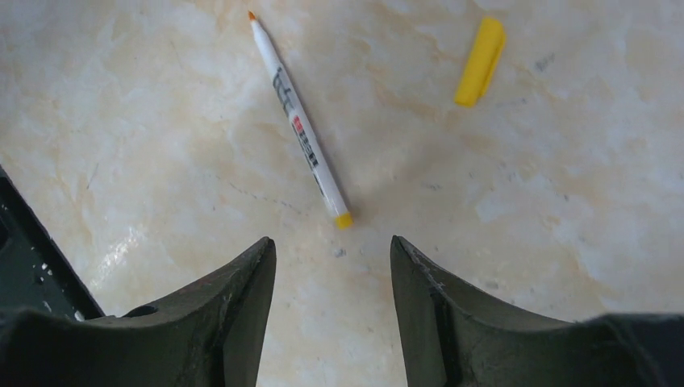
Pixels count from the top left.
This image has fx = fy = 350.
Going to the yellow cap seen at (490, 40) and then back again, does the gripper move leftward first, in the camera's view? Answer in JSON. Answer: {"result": "no"}
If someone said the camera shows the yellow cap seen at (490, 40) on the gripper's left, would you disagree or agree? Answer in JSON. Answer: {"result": "disagree"}
